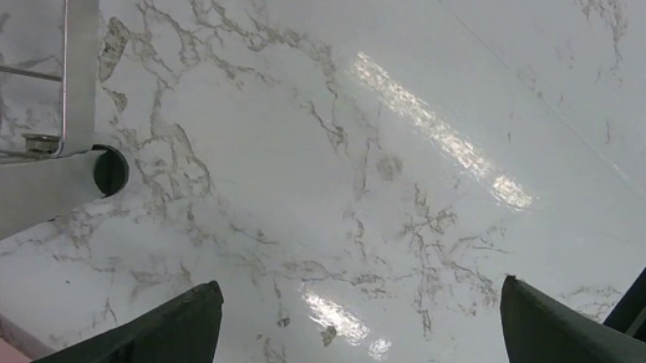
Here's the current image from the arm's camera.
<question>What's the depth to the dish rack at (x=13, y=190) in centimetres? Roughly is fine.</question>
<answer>around 12 cm</answer>
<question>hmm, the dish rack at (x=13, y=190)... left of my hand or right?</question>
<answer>left</answer>
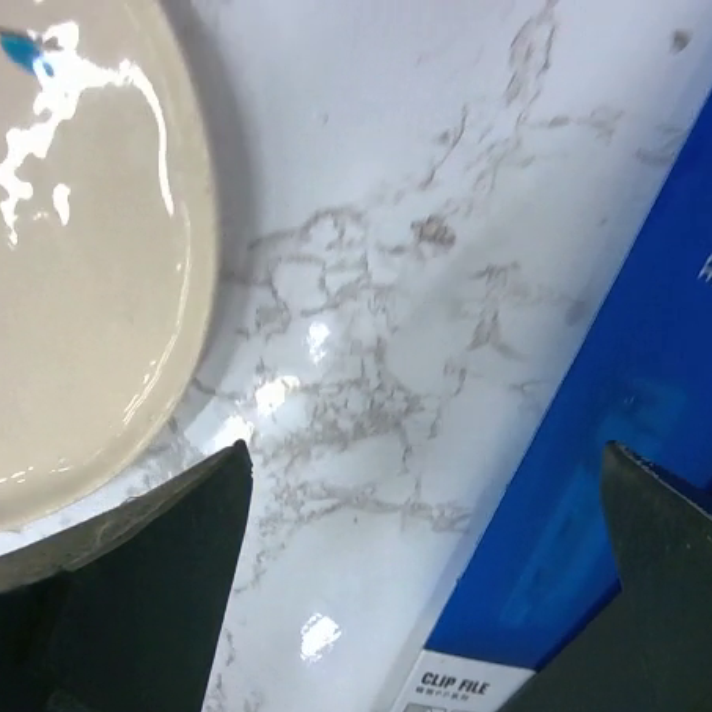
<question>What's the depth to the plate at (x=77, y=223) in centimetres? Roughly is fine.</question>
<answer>around 17 cm</answer>
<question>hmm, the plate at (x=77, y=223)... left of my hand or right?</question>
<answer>left</answer>
